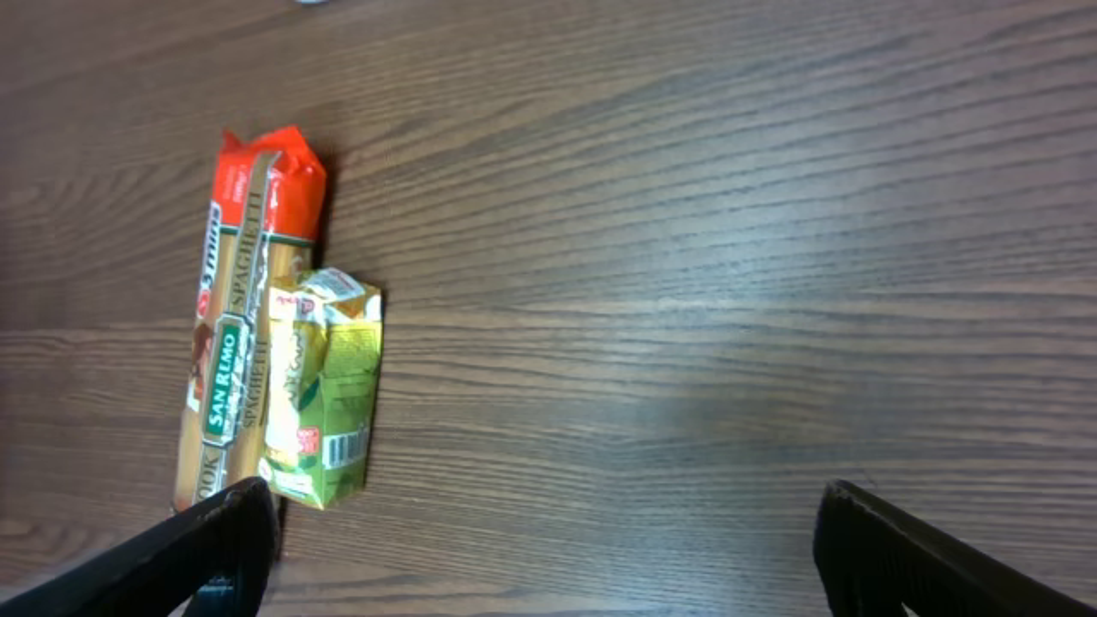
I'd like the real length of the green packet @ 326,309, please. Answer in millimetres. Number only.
137
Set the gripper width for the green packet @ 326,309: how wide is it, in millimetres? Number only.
59
